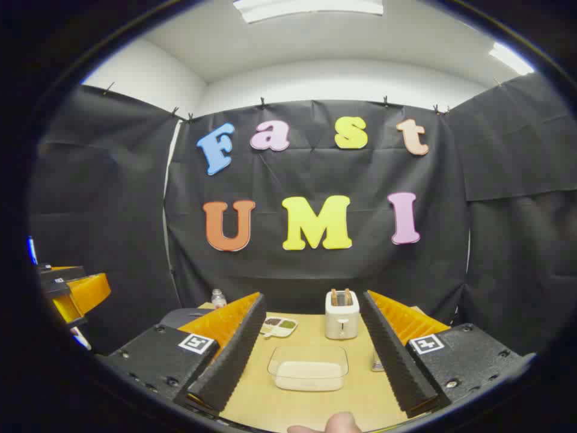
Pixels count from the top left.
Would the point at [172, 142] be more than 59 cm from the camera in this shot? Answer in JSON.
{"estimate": true}
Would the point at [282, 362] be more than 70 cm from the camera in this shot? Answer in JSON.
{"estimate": false}
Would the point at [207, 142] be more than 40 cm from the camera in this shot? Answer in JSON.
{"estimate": true}
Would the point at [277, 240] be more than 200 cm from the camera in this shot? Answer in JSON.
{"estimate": false}
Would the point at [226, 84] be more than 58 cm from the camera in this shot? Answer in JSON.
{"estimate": true}
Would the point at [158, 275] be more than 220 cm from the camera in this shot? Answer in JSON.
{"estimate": false}
